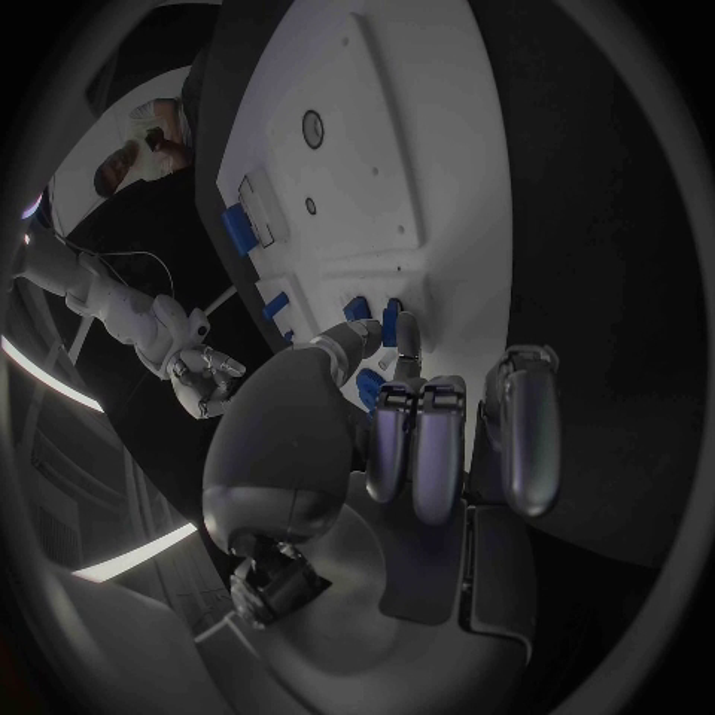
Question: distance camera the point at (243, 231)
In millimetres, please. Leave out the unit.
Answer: 235

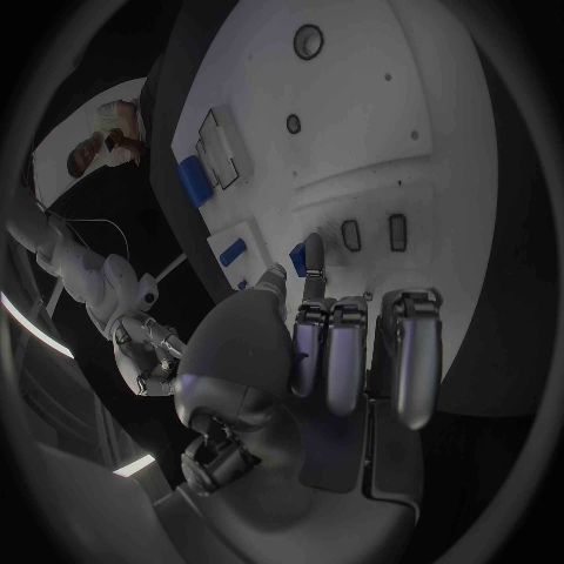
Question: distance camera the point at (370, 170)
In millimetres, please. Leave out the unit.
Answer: 92

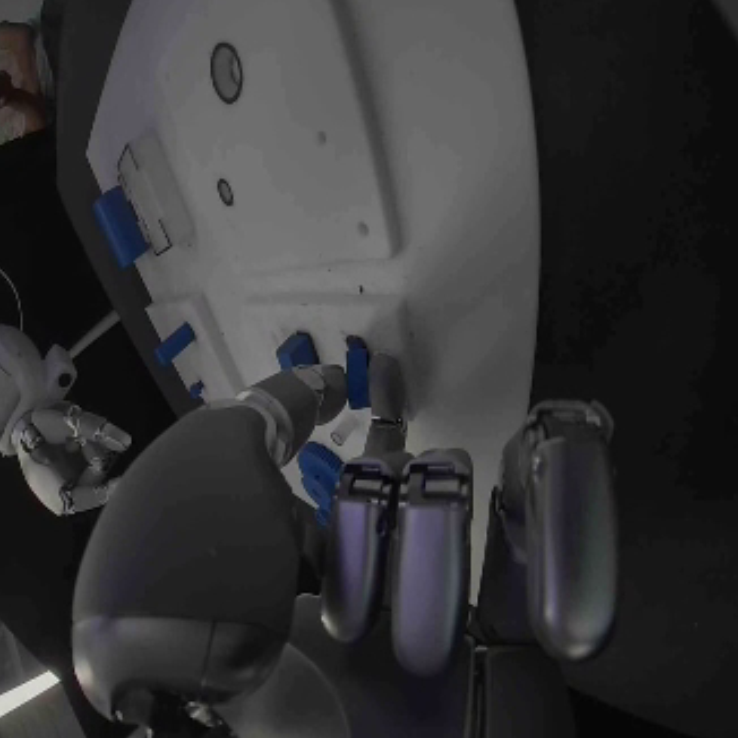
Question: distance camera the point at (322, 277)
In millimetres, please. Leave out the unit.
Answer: 148

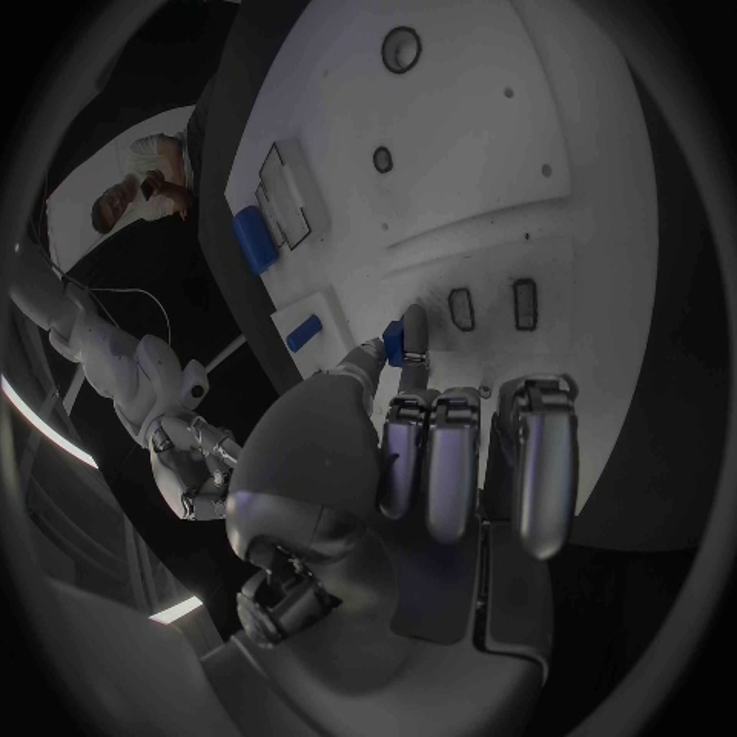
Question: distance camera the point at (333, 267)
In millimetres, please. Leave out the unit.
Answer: 176

